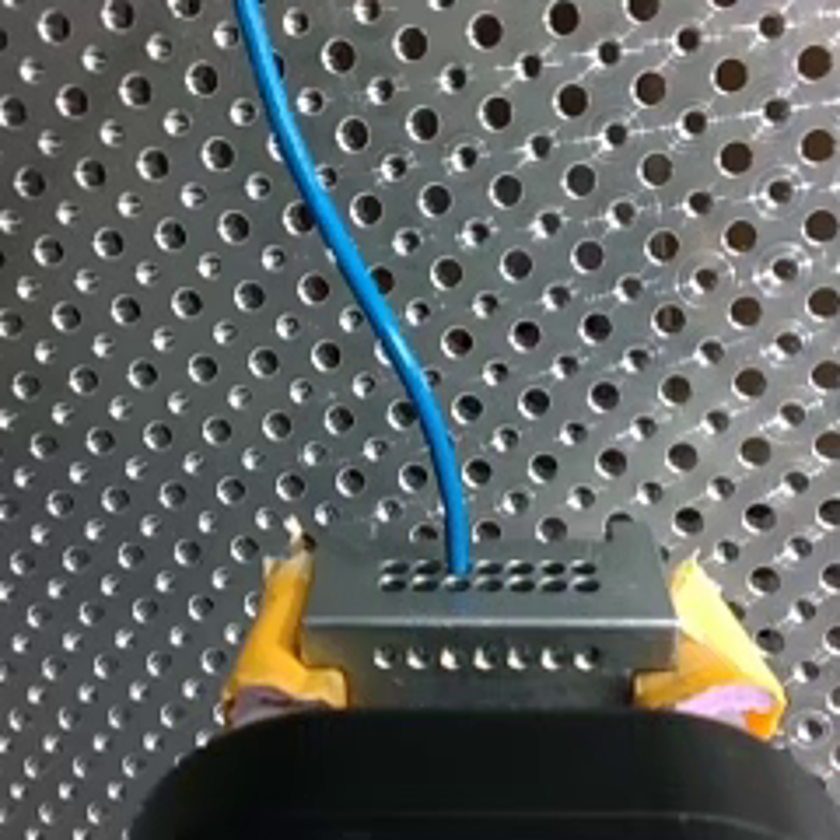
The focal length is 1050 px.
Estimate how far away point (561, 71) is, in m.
0.27
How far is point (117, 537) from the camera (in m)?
0.35
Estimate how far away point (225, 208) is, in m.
0.30
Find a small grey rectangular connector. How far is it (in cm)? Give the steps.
Location: (523, 635)
Edges: (305, 623), (672, 614)
Size in the image = sqrt((672 - 305)^2 + (623 - 614)^2) = 367 px
Real size ≈ 4.3 cm
Distance = focal length * real size / size in the image = 1050 * 4.3 / 367 = 12.3 cm
